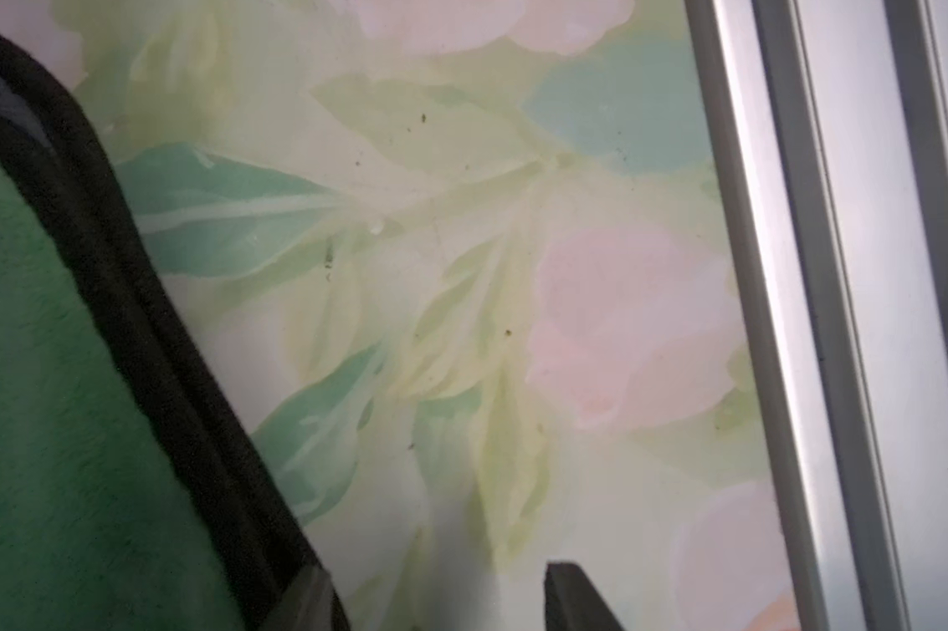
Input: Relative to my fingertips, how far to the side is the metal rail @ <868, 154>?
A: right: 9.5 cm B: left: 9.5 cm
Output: A
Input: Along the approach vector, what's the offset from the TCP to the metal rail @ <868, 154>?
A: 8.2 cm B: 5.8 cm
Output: B
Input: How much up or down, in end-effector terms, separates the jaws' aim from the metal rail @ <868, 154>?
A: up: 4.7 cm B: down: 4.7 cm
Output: A
